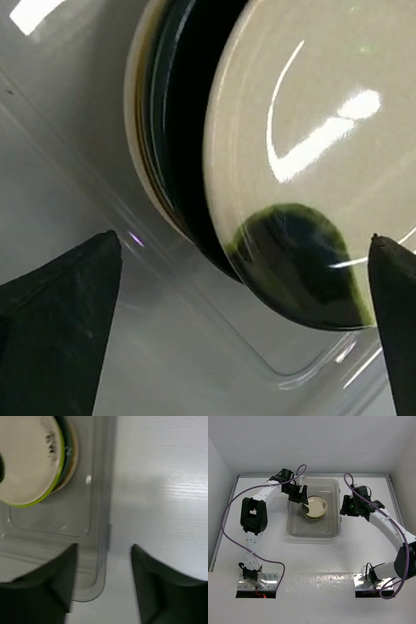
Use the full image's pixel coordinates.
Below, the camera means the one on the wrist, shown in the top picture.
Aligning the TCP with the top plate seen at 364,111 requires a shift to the right.
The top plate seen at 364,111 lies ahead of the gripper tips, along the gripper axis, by 0.055 m.
